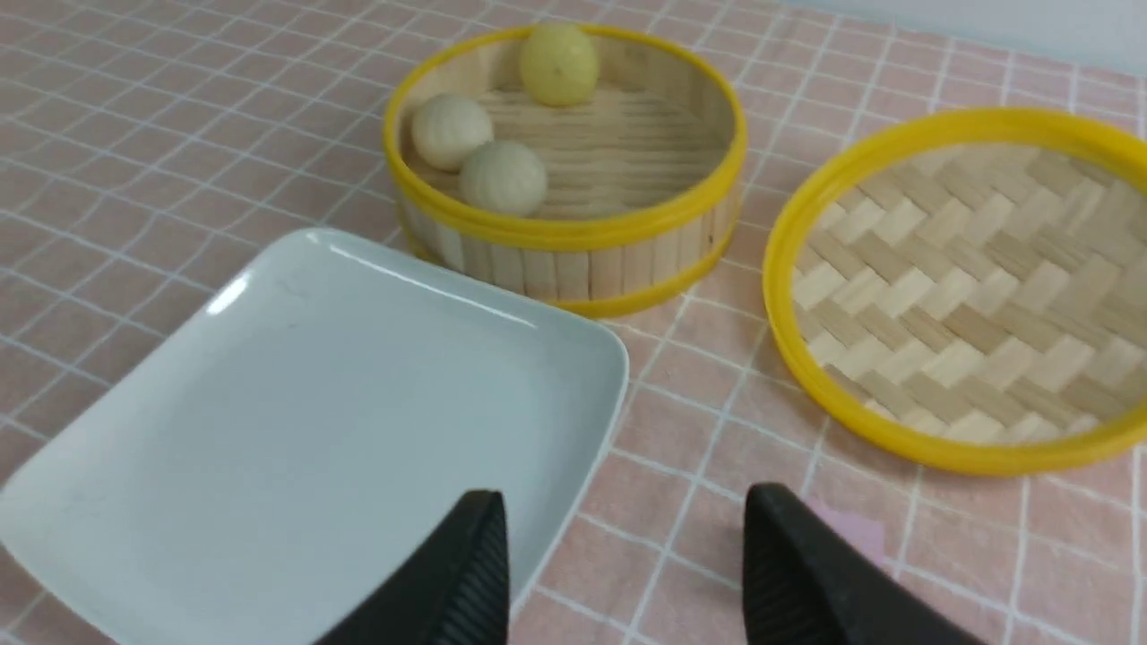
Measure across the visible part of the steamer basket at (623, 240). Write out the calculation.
Physical span ≈ 23.0 cm
Edge pixels: (391, 99), (737, 216)
Apparent span = sqrt((737 - 391)^2 + (216 - 99)^2) = 365 px
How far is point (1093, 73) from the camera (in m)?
0.648
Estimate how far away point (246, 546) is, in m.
0.373
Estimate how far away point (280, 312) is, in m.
0.471
